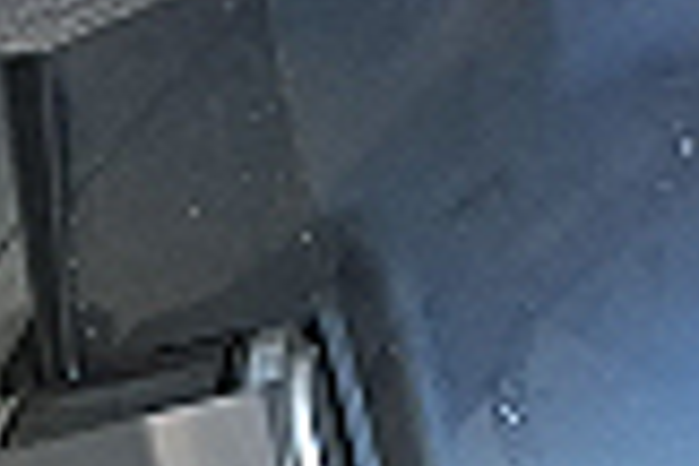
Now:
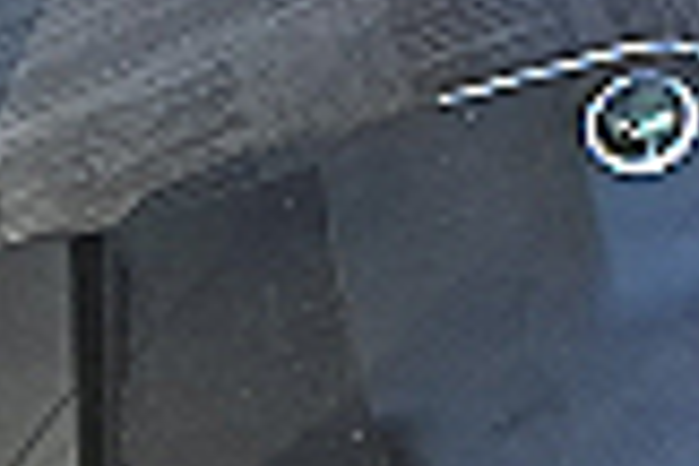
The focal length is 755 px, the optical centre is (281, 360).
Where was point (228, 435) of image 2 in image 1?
[180, 253]
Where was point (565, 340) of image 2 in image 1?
[513, 119]
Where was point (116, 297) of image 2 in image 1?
[56, 124]
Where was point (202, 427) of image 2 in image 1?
[154, 247]
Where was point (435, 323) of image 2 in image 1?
[382, 114]
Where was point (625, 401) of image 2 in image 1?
[573, 175]
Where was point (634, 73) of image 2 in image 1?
out of view
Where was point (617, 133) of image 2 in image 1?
out of view
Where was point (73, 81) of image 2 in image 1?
out of view
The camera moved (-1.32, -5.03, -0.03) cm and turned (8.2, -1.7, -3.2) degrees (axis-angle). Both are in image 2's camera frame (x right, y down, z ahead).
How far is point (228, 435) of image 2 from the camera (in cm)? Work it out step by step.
In image 1: (180, 253)
Lens distortion: small
Without the rotation = (180, 253) rotated by (-8.2, 1.7, 3.2) degrees = (207, 357)
Shift in y = 357 − 435 = -78 px
Pixels from centre = 357 − 360 = -3 px
Depth = (focal length × move down − pixels from centre × move ahead) / shift = (755 × (-5.03) − (-3) × (-0.03)) / (-78) = (-3797.65 − 0.09) / (-78) = -3797.74 / (-78) = 48.7 cm
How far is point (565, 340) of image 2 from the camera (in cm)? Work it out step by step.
In image 1: (513, 119)
Lens distortion: small
Without the rotation = (513, 119) rotated by (-8.2, 1.7, 3.2) degrees = (539, 245)
Shift in y = 245 − 340 = -95 px
Pixels from centre = 245 − 360 = -115 px
Depth = (focal length × move down − pixels from centre × move ahead) / shift = (755 × (-5.03) − (-115) × (-0.03)) / (-95) = (-3797.65 − 3.45) / (-95) = -3801.1 / (-95) = 40.0 cm
